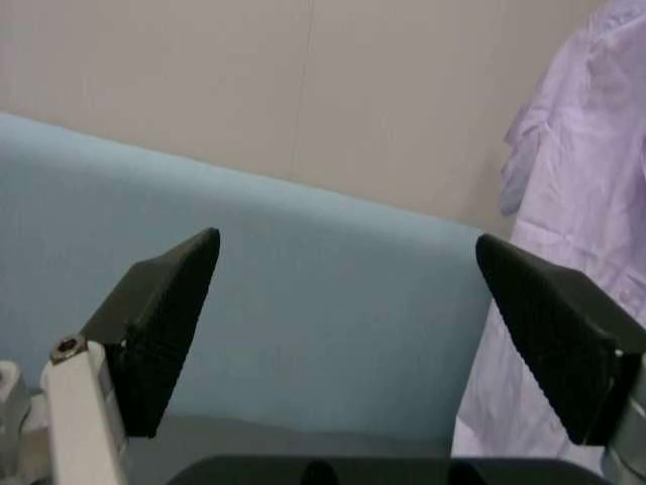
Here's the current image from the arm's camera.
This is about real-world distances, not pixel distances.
the point at (506,79) to the point at (301,306) straight line: 60 cm
the point at (301,306) observed depth: 69 cm
real distance the point at (249,375) to the point at (267,375): 4 cm
